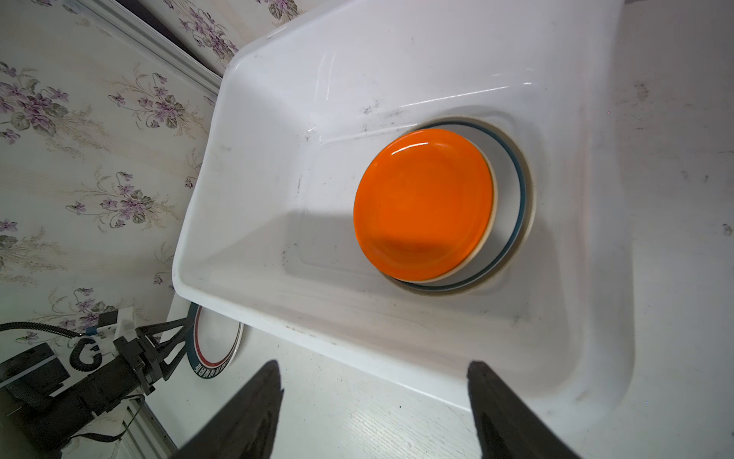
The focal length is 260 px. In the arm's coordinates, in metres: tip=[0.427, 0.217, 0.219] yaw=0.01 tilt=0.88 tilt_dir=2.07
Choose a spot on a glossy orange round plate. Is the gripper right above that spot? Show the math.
Glossy orange round plate: pixel (423, 203)
Where the gripper would land: (471, 332)
Error right in the image ~ -0.026 m
Error up in the image ~ 0.122 m
Image right, in the arm's axes = (cos(yaw), sin(yaw)) = (cos(0.01), sin(0.01)) = (1.000, 0.010)
Image up, in the arm's axes = (-sin(yaw), cos(yaw)) = (-0.010, 1.000)
Move = error right * image right + error up * image up = -0.026 * (1.000, 0.010) + 0.122 * (-0.010, 1.000) = (-0.027, 0.122) m
New position = tip + move = (0.427, 0.217) + (-0.027, 0.122) = (0.400, 0.339) m
Distance to move = sqrt((-0.027)**2 + 0.122**2) = 0.125 m
Lined up (within 0.02 m)? 0.125 >= 0.02, so no
